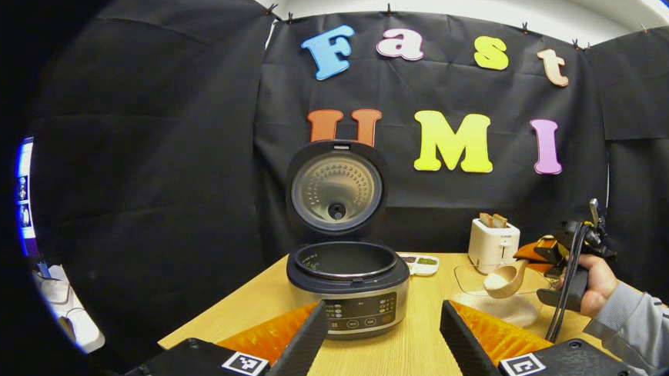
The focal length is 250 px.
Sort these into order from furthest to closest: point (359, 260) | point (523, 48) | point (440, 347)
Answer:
1. point (523, 48)
2. point (359, 260)
3. point (440, 347)

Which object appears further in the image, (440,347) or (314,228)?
(314,228)

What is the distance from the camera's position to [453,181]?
0.895m

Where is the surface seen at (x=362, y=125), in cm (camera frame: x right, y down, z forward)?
(10.6, -29.3, 98.6)

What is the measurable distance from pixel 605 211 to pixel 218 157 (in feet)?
5.472

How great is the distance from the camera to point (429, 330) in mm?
376

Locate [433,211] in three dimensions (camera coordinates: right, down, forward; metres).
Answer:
(0.387, 0.108, 0.912)

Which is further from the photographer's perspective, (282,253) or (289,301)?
(282,253)

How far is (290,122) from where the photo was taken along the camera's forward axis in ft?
3.439

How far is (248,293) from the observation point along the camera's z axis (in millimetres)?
555

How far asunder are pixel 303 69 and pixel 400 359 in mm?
1234

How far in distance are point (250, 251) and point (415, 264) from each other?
72.6 cm

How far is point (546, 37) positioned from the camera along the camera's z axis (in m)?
0.659

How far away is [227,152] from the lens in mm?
960

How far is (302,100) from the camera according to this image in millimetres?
1042

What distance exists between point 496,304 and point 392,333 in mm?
243

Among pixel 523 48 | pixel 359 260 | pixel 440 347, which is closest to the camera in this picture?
pixel 440 347

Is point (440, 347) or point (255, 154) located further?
point (255, 154)

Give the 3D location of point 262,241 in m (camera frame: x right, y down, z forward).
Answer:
(-0.349, 0.277, 1.101)

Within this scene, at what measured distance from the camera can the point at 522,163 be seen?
779 millimetres

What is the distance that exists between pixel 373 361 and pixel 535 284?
0.506 m

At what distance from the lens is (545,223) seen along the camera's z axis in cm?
74.1

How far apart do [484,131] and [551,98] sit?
15.81 inches
